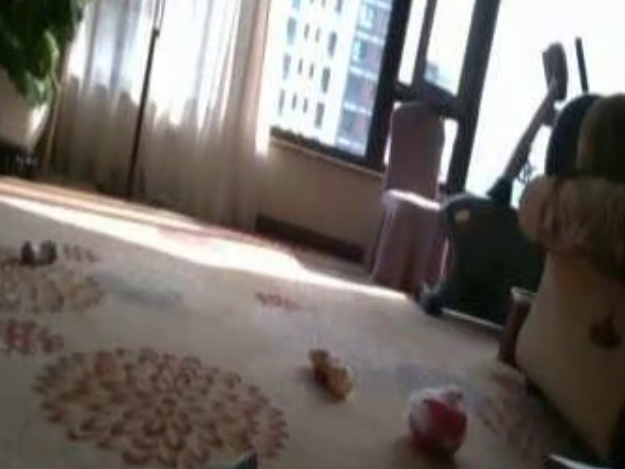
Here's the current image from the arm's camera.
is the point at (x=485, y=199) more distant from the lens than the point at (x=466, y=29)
no
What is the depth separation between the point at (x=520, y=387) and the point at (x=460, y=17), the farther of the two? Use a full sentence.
From the camera, the point at (x=460, y=17) is more distant than the point at (x=520, y=387) by 178 cm.
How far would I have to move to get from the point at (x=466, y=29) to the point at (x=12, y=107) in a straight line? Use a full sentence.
The direct distance between the point at (x=466, y=29) and the point at (x=12, y=107) works out to 278 cm.
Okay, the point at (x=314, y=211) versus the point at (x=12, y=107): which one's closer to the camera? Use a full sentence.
Looking at the point at (x=314, y=211) and the point at (x=12, y=107), what sits nearer the lens is the point at (x=12, y=107).
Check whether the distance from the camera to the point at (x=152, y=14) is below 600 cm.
yes
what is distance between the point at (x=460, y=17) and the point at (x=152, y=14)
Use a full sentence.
The point at (x=152, y=14) lies at a distance from the point at (x=460, y=17) of about 201 cm.
